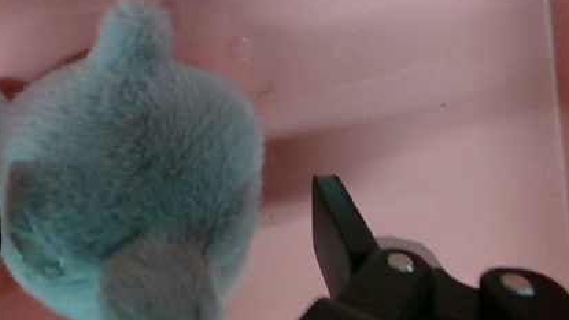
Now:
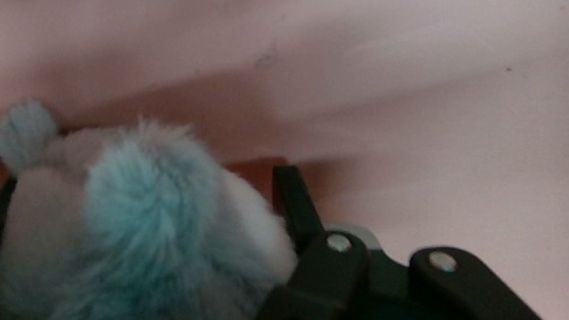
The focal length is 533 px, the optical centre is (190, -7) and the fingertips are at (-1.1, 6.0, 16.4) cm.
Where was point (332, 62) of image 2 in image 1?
[314, 98]
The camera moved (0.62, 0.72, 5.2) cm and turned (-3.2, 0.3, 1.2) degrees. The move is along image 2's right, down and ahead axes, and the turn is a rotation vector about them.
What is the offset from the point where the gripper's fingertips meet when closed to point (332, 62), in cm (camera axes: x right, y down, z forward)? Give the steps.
In image 1: (314, 98)
Lens distortion: small
Without the rotation = (314, 98) rotated by (3.2, -0.3, -1.2) degrees = (312, 65)
Disparity in x = 312 - 332 = -20 px
Pixels from centre = 312 - 190 = 122 px
Depth = (focal length × move right - pixels from centre × move ahead) / disparity = (533 × 0.62 - 122 × 5.2) / (-20) = (330.46 - 634.4) / (-20) = -303.94 / (-20) = 15.2 cm
Right of the camera = (x - centre x) × depth / focal length = (332 - 190) × 15.2 / 533 = 4.0 cm
Down from the camera = (y - centre y) × depth / focal length = (62 - (-7)) × 15.2 / 533 = 2.0 cm
Offset = (right, down, depth) - fingertips = (4.0, 2.0, 15.2) - (-1.1, 6.0, 16.4) = (5.1, -4.0, -1.2) cm
Between the fingers? no
